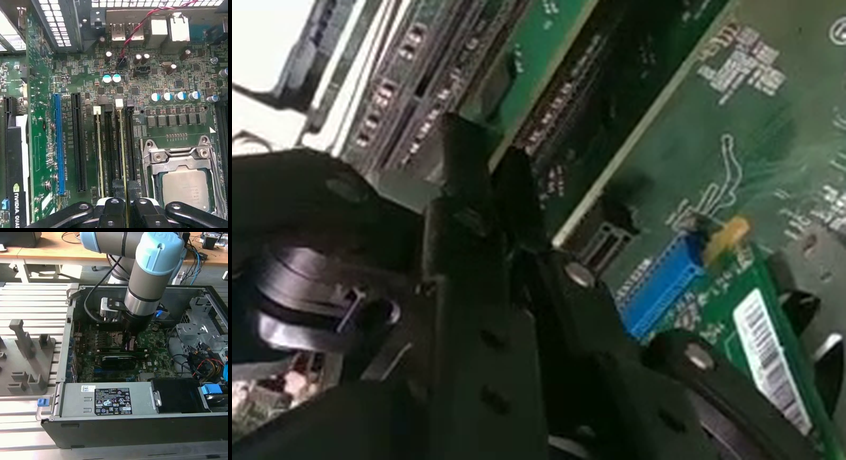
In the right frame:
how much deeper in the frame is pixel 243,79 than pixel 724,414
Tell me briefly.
My estimate is 0.040 metres.

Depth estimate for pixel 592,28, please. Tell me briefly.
Somewhere near 0.158 metres.

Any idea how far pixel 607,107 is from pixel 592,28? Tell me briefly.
I'd say 0.016 metres.

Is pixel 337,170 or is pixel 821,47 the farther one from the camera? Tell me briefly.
Pixel 821,47, I'd say.

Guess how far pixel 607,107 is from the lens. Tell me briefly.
Approximately 0.154 metres.

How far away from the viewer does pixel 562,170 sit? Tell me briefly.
The depth is 0.163 metres.

